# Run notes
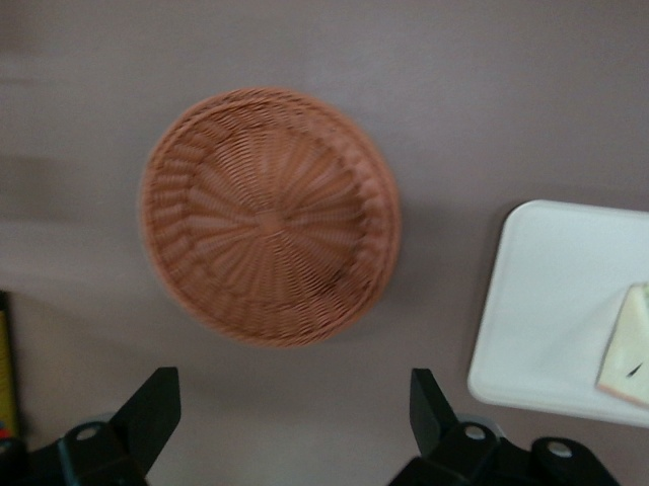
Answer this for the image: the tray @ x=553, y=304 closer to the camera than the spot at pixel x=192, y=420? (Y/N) Y
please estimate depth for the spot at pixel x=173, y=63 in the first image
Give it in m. 0.447
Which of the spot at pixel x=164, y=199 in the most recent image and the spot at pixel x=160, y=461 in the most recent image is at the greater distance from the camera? spot at pixel x=160, y=461 in the most recent image
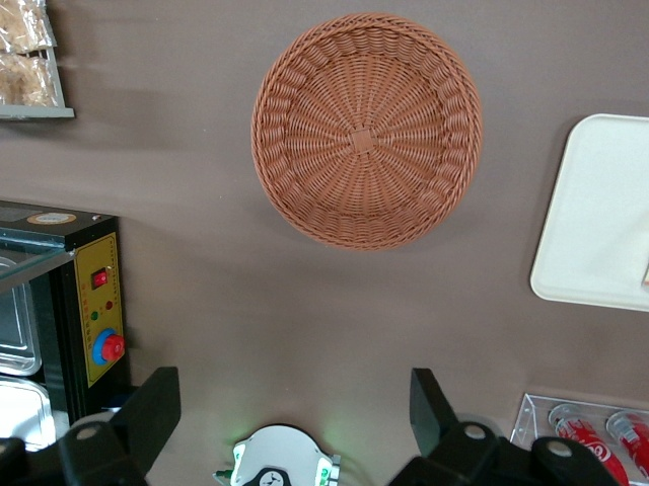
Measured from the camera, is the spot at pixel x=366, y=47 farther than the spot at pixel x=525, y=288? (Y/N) N
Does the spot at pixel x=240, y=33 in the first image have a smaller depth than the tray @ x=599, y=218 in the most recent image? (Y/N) Y
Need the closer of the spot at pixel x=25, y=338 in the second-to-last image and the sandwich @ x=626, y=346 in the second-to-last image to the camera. sandwich @ x=626, y=346 in the second-to-last image
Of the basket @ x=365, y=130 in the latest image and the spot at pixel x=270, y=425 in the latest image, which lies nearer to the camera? basket @ x=365, y=130 in the latest image
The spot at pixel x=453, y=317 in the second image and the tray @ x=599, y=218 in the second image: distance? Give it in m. 0.248
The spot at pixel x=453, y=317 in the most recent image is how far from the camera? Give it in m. 0.620
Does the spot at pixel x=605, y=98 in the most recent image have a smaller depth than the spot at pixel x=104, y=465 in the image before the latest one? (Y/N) N
